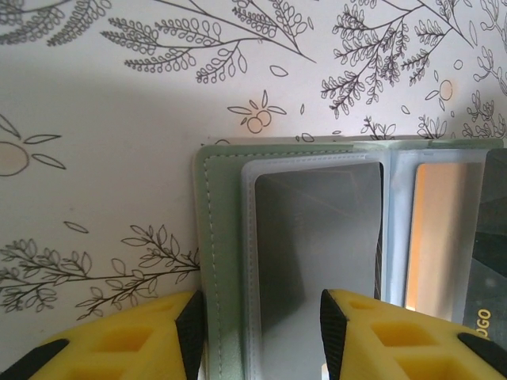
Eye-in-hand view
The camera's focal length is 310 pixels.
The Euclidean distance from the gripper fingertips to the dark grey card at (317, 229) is 0.029 m.
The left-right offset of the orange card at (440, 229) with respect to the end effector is 0.075 m to the right.
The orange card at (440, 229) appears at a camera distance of 0.129 m.
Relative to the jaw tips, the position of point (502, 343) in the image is lower.
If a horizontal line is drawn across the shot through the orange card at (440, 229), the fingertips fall below it.
